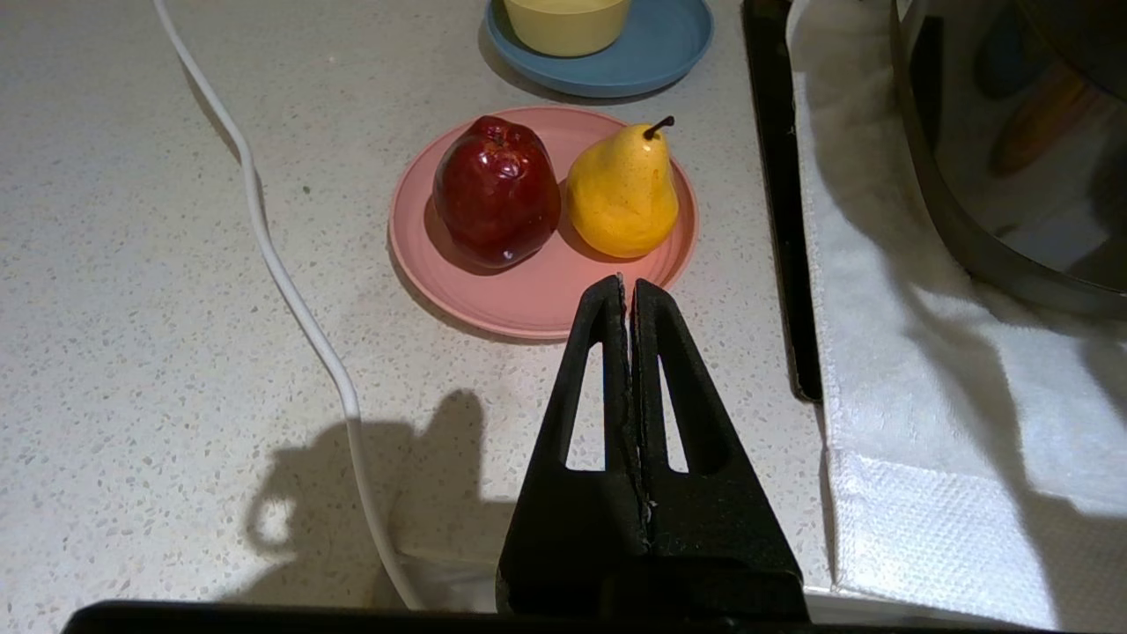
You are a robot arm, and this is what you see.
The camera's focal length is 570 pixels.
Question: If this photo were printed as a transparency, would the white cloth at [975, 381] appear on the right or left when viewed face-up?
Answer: right

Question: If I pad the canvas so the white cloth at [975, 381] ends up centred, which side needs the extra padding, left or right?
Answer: right

